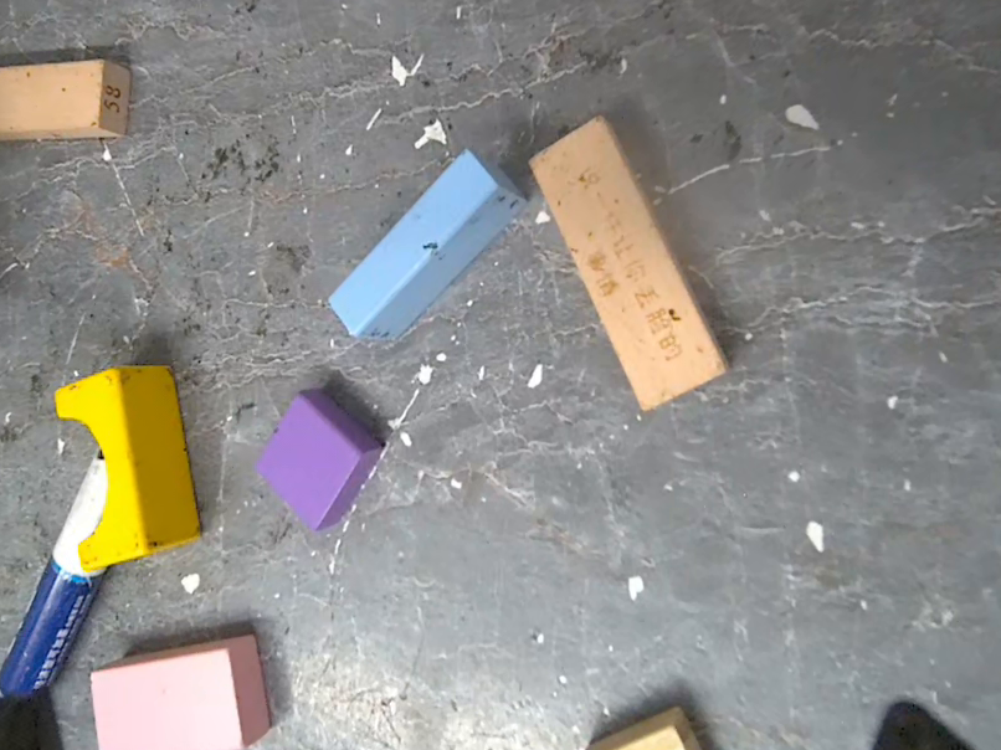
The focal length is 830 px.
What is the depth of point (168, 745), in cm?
27.1
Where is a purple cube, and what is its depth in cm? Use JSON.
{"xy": [316, 468], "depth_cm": 25.9}
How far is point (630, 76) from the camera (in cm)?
24.8
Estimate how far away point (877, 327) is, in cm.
21.7
